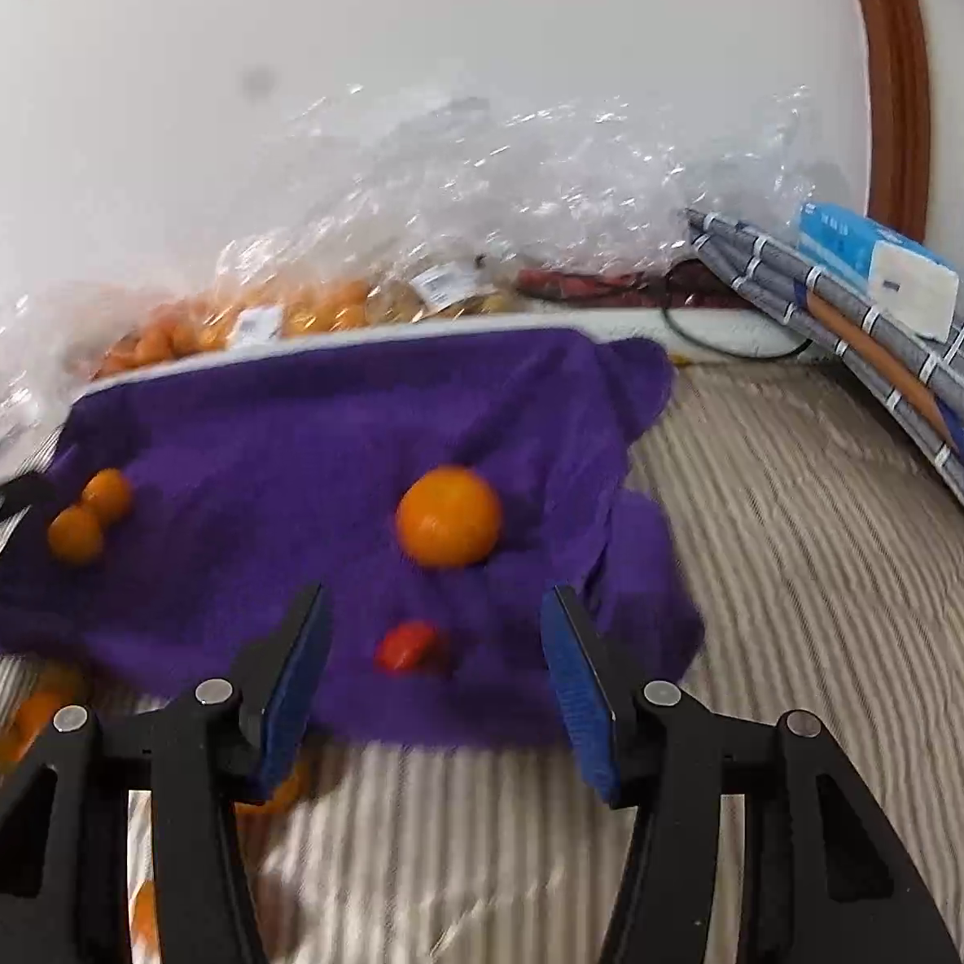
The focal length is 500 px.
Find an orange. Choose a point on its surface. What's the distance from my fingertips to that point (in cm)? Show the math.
Where the fingertips would meet: at (439, 606), depth ≈ 12.9 cm
Orange: at (449, 515), depth ≈ 18.5 cm
Forward = object depth - fingertip depth = 18.5 - 12.9 = 5.6 cm
Right of the fingertips ≈ 0.4 cm
Down from the fingertips ≈ -1.9 cm
Total distance = √(forward² + right² + down²) = √(5.6² + 0.4² + (-1.9)²) = 5.9 cm
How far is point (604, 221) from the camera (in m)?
0.310
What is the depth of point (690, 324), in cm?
27.3
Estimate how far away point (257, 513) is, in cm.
24.5
